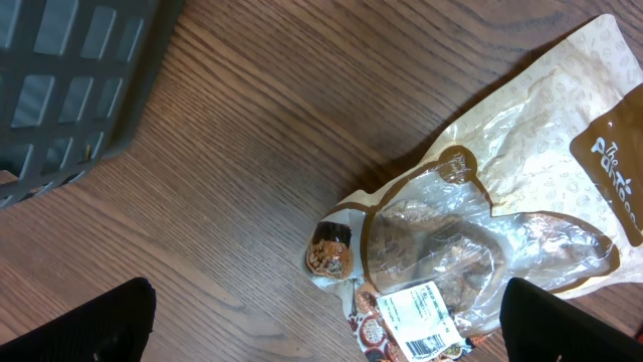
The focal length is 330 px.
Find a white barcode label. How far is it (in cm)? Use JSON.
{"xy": [422, 327], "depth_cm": 20.9}
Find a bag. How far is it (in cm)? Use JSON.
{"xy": [472, 231], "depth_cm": 19.5}
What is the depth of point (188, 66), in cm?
23.3
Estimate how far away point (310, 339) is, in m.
0.26
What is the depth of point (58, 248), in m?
0.29
